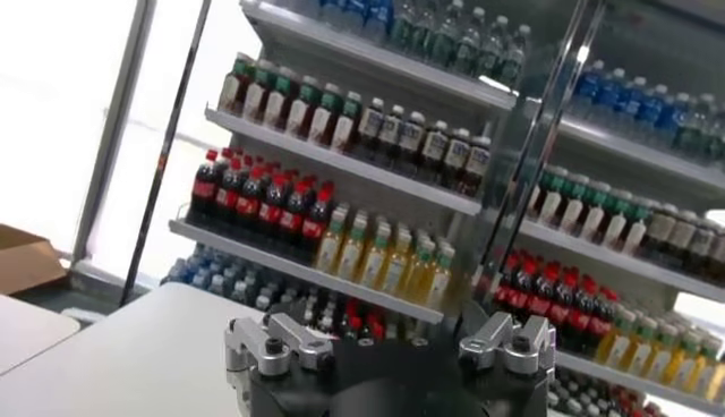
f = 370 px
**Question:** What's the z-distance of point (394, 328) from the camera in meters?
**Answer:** Somewhere near 1.299 m.

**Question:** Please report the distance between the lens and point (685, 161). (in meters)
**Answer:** 1.190 m or so.

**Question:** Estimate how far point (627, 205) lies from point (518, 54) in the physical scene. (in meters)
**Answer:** Close to 0.597 m.

